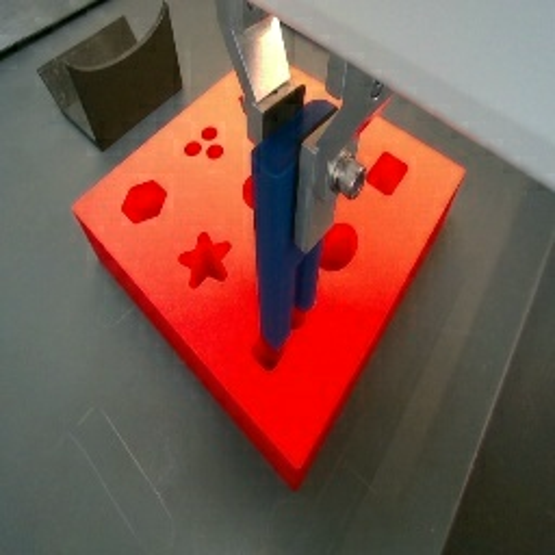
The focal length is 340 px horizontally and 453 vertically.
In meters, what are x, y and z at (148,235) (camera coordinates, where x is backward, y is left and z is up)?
(-0.253, 0.091, 0.025)

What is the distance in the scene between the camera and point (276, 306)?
163mm

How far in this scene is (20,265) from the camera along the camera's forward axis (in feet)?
1.003

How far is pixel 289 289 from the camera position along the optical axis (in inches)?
6.27

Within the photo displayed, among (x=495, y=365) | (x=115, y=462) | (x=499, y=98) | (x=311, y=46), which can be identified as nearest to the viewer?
(x=499, y=98)

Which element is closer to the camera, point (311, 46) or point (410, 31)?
point (410, 31)

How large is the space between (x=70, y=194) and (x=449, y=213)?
378 mm

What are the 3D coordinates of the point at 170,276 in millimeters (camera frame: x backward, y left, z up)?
(-236, 70, 2)

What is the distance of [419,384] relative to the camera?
25.1cm

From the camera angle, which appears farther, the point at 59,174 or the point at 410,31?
the point at 59,174

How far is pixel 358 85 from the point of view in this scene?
0.327 feet

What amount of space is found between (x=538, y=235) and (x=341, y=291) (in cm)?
22.0

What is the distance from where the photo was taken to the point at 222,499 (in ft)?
0.721

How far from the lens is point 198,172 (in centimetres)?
28.2

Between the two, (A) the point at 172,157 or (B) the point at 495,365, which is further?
(A) the point at 172,157

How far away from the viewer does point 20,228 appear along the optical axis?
32.6 centimetres

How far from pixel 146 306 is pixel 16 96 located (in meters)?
0.340

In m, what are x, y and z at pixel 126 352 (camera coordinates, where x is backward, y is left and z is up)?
(-0.266, 0.114, -0.043)

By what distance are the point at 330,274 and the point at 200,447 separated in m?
0.127

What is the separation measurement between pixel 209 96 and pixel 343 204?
16.0 centimetres

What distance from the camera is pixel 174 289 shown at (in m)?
0.232

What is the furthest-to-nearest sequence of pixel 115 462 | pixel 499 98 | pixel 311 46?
pixel 311 46, pixel 115 462, pixel 499 98

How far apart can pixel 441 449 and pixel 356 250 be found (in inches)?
4.64
